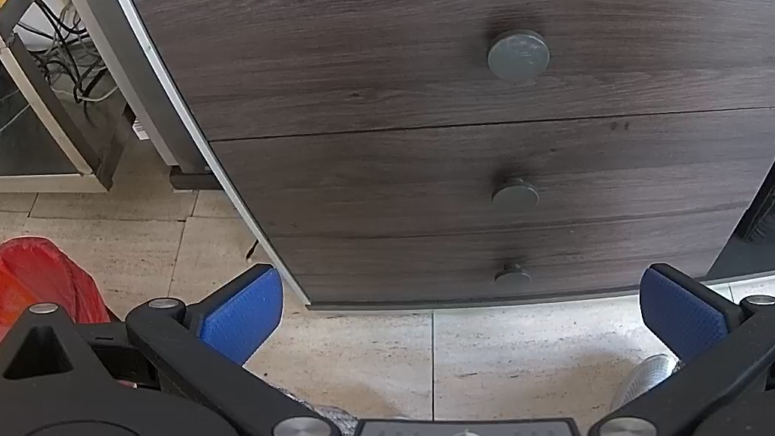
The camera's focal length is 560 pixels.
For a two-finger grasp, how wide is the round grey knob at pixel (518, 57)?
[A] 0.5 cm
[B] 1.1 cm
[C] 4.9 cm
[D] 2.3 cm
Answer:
[C]
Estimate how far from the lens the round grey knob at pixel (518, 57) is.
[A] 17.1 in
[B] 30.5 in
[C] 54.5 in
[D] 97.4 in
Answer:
[A]
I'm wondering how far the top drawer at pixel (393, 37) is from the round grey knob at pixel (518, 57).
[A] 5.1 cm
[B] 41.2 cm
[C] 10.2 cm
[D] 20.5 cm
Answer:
[C]
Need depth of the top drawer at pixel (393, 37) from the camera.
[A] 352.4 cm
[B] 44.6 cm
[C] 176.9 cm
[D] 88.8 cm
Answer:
[B]
